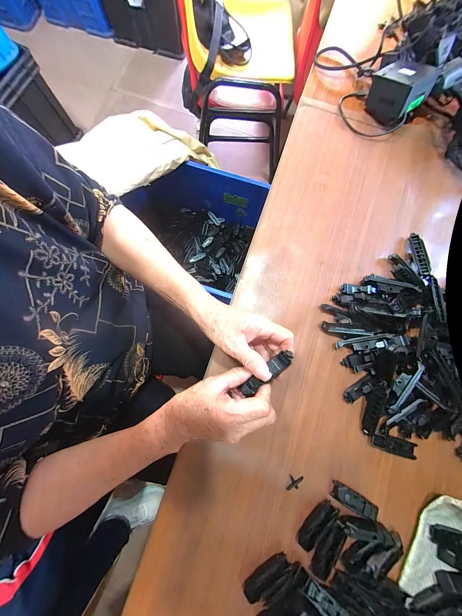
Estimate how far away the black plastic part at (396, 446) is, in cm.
31.2
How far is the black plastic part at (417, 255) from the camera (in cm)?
36.2
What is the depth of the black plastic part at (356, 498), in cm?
29.6
